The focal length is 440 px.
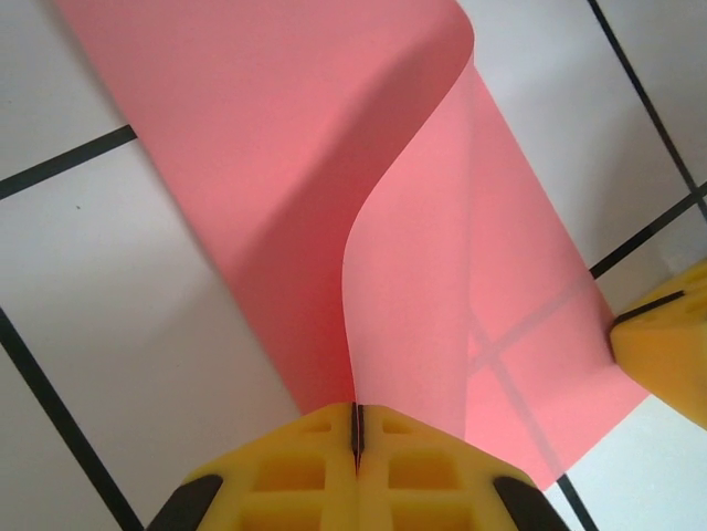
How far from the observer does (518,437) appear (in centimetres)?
12.8

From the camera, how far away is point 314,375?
114 millimetres

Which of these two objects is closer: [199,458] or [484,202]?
[199,458]

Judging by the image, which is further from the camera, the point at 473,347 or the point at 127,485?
the point at 473,347

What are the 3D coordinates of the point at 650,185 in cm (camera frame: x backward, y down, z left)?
(-14.9, -2.8, -10.3)

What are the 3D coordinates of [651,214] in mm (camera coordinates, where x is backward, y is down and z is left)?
(-148, -18, -102)

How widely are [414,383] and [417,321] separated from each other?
0.016 m

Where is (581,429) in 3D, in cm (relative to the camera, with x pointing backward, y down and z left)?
(-13.3, 5.0, -7.1)

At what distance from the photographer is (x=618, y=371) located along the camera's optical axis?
13.8 cm

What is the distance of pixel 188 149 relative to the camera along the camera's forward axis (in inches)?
4.37

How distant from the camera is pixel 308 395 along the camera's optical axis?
4.46 inches

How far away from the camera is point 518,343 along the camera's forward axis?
13.0 centimetres

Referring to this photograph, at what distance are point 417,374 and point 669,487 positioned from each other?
9.9 cm

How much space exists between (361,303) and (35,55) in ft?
0.325

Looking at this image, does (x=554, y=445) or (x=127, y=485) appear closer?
(x=127, y=485)

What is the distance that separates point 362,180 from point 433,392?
0.198 feet

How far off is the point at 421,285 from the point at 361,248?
0.061 ft

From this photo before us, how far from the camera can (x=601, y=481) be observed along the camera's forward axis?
0.438 feet

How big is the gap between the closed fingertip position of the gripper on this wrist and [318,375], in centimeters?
2.4

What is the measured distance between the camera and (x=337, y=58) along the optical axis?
0.123m

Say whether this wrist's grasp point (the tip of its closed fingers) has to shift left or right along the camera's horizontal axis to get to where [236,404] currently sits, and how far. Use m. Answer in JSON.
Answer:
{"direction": "left", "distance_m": 0.030}

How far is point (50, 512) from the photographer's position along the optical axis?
0.097 metres

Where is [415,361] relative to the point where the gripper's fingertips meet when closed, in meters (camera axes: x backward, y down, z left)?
(-0.020, -0.010, -0.015)

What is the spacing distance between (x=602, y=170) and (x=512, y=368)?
7.3 cm

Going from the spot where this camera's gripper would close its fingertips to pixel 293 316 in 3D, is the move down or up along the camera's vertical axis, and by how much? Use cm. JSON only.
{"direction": "up", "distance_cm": 2.1}
